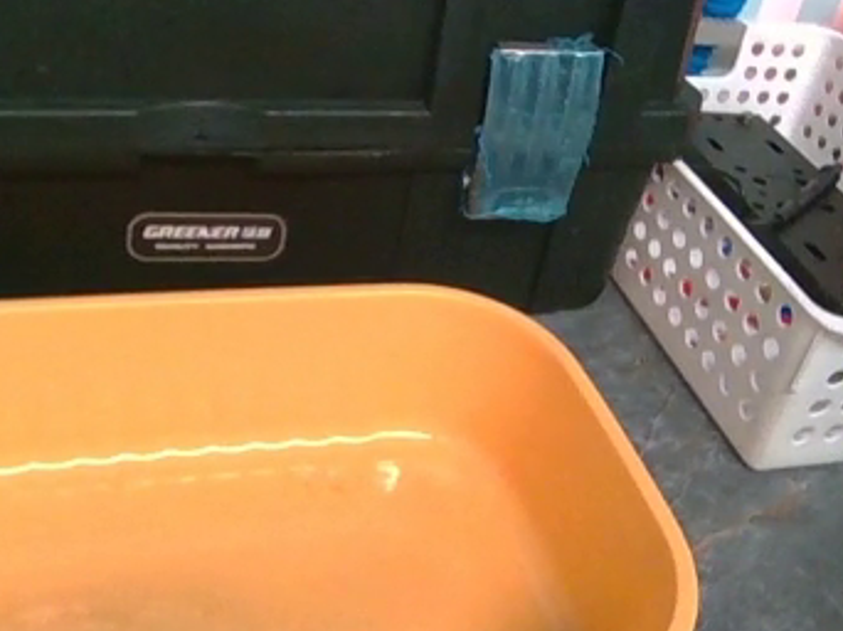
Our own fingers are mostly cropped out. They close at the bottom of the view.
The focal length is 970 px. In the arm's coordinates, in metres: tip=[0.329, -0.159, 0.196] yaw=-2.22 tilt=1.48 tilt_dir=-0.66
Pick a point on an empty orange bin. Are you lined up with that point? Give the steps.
Empty orange bin: at (634, 523)
Spot straight below the gripper: below the image
Gap right in the image: about 0.080 m
Gap up in the image: about 0.138 m
Image right, in the arm's axes = (cos(yaw), sin(yaw)) = (cos(-2.22), sin(-2.22)) = (-0.605, -0.797)
Image up, in the arm's axes = (-sin(yaw), cos(yaw)) = (0.797, -0.605)
Move = gap right * image right + gap up * image up = 0.080 * (-0.605, -0.797) + 0.138 * (0.797, -0.605) = (0.062, -0.147) m
Goal = tip + move = (0.329, -0.159) + (0.062, -0.147) = (0.391, -0.306) m
Distance to move = sqrt(0.062^2 + (-0.147)^2) = 0.160 m
Lined up (within 0.02 m)? 0.160 >= 0.02, so no
